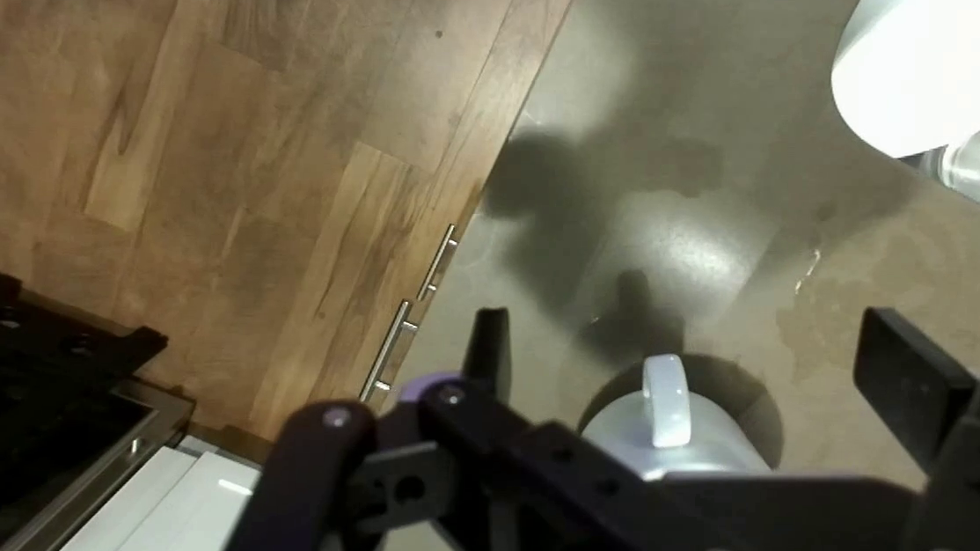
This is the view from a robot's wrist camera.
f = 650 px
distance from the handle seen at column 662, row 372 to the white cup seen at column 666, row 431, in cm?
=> Just about 2.0 cm.
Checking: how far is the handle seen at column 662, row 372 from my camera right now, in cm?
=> Looks like 22.6 cm.
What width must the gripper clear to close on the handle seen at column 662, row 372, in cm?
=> I'd say 1.5 cm.
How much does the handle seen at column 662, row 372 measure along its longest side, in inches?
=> close to 1.3 in
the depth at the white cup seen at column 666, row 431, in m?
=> 0.224 m, roughly.
